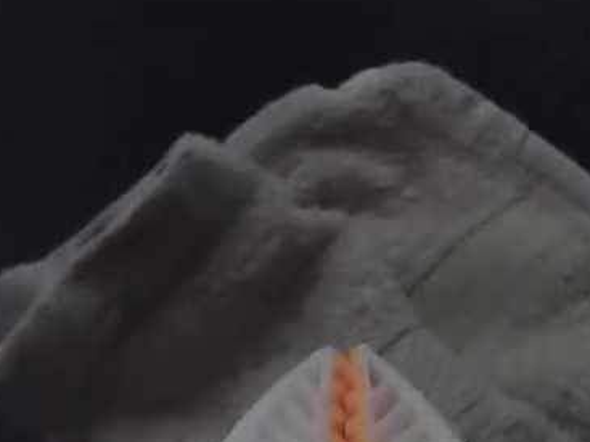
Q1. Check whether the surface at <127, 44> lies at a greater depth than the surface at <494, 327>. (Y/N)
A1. Y

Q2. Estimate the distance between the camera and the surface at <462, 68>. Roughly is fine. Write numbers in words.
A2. twenty-three centimetres

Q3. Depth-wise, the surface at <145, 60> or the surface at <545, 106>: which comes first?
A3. the surface at <545, 106>

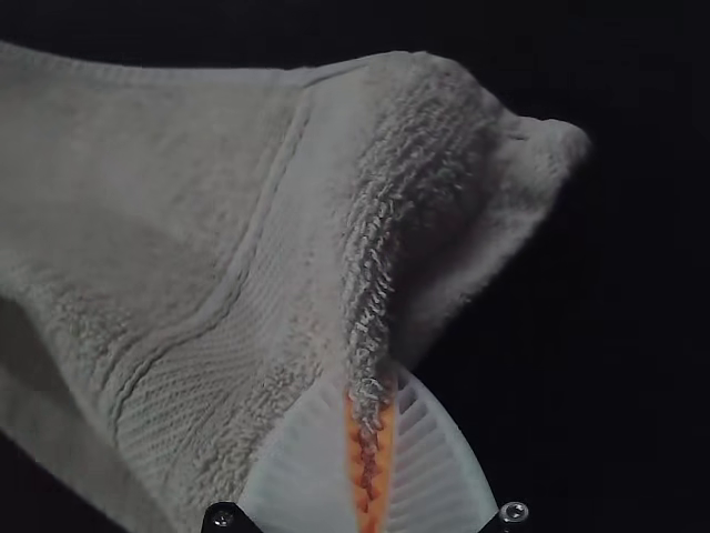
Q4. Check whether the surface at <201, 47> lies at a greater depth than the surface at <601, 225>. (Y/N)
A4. Y

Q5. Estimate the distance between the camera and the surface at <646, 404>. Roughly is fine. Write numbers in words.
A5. fifteen centimetres

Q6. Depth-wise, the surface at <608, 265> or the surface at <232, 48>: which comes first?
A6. the surface at <608, 265>

